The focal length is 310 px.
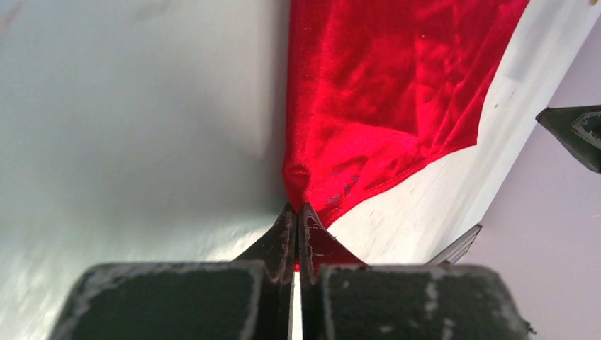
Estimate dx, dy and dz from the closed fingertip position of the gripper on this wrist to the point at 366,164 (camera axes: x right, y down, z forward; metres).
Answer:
(0.039, -0.022, 0.027)

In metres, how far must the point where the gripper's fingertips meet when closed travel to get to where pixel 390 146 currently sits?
0.074

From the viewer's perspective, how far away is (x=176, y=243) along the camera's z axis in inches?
4.39

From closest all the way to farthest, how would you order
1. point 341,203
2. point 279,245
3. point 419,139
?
point 279,245 → point 341,203 → point 419,139

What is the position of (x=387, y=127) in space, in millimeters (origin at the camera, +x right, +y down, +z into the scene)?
(49, -25, 174)

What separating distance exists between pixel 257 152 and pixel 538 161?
0.738 metres

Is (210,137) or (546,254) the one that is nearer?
(210,137)

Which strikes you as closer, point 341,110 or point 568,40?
point 341,110

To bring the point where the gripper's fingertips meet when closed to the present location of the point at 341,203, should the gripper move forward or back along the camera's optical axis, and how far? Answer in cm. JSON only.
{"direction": "forward", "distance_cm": 2.7}

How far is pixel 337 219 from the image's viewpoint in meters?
0.192

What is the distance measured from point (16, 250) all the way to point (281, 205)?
9.3 cm

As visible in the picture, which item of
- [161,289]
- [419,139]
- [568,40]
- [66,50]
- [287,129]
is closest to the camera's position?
[161,289]

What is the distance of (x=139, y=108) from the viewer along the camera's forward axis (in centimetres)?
8.1

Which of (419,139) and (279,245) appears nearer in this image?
(279,245)

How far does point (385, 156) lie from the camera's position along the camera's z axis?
18.8 centimetres

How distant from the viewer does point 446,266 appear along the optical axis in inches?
1.32

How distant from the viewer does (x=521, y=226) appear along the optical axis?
2.219 feet

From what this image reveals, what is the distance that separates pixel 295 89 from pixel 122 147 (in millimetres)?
62

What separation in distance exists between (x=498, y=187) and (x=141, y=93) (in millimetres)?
717

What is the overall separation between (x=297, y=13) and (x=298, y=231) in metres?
0.074

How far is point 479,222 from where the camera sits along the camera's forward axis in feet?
2.180

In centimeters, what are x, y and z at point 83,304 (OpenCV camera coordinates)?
(-2.3, 1.4, 3.1)

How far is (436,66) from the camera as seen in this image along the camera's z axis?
7.21 inches

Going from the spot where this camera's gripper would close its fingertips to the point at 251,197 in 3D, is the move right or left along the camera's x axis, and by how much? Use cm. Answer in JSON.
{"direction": "left", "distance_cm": 2.0}

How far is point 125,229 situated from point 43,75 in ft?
0.160

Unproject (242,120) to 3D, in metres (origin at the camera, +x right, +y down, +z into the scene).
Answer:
(-0.021, -0.018, 0.107)

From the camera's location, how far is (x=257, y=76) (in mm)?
103
